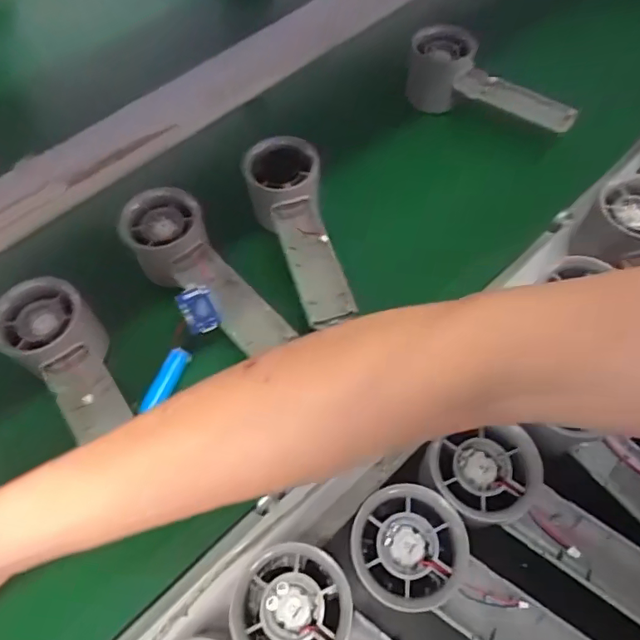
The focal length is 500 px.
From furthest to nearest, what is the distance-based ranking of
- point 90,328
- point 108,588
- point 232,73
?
1. point 232,73
2. point 90,328
3. point 108,588

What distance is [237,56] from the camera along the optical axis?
20.56 inches

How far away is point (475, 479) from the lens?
0.273 metres

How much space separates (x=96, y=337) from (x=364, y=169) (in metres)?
0.358

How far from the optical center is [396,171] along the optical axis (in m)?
0.576

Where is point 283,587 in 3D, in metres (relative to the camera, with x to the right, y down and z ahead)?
(-0.019, 0.134, 0.249)

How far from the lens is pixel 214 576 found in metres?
0.292

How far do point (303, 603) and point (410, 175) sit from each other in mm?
470

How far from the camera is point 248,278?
365 mm

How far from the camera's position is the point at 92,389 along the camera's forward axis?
1.080 ft

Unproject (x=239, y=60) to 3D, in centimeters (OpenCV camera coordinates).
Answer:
(-8.5, -27.5, 52.6)

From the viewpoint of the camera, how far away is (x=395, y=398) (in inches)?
7.99

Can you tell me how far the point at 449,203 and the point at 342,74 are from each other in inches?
8.14

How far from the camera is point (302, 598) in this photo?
0.247 metres

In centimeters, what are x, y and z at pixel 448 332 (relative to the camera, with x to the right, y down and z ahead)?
(5.3, 0.5, 20.6)

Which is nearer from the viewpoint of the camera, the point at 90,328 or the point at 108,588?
the point at 108,588

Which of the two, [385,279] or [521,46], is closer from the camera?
[521,46]

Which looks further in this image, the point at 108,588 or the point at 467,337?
the point at 108,588

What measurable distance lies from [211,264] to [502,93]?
0.303 meters

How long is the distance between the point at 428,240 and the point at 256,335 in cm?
41.8

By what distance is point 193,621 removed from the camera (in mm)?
280

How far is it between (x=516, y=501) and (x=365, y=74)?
1.500 ft

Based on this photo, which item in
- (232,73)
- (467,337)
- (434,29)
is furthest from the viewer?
(232,73)
